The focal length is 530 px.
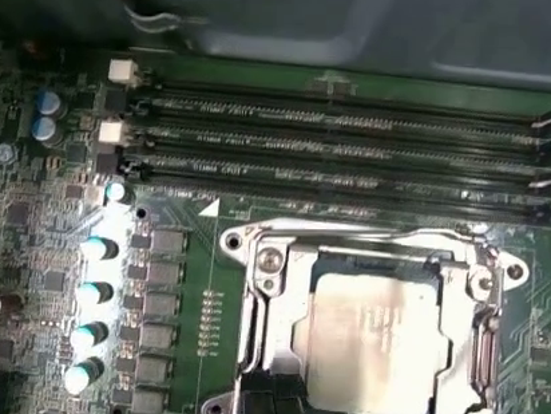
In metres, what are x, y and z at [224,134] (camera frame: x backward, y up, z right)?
(-0.184, 0.025, -0.018)

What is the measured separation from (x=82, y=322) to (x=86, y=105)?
7.6cm

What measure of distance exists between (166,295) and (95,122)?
2.60 inches

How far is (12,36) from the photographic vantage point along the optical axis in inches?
6.53

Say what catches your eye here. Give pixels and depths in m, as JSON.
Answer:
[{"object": "cpu", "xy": [375, 336], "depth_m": 0.174}]

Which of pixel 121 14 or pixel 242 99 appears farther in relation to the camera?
pixel 242 99

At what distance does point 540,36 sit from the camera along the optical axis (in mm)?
155

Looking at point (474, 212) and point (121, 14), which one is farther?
point (474, 212)

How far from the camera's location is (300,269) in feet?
0.578

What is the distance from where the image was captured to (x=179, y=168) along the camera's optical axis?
0.594ft

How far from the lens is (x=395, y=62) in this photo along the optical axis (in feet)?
0.595

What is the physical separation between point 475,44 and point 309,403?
0.405 ft

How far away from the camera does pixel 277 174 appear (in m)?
0.183

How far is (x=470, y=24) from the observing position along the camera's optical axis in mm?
151

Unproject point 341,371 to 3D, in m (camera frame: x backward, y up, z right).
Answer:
(-0.173, -0.053, 0.021)

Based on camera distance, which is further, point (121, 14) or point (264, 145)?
point (264, 145)

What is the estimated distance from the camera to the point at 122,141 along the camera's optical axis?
6.51 inches

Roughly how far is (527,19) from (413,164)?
0.189 ft
